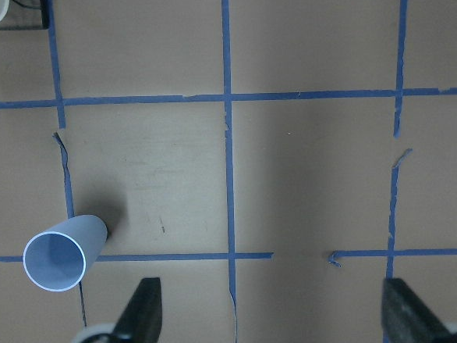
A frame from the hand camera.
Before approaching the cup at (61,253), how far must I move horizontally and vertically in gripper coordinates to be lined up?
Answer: Left 27cm and down 12cm
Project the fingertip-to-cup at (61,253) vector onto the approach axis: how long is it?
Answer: 34cm
